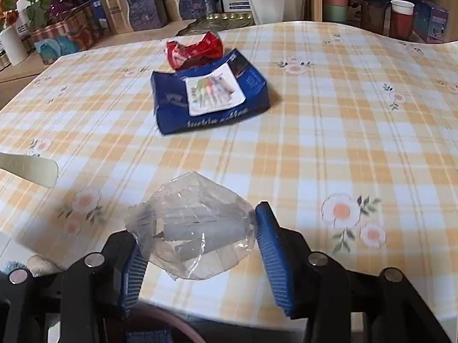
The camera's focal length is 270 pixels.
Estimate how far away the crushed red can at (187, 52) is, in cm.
45.5
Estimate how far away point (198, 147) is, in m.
0.311
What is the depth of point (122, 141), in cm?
34.4
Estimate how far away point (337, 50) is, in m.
0.449
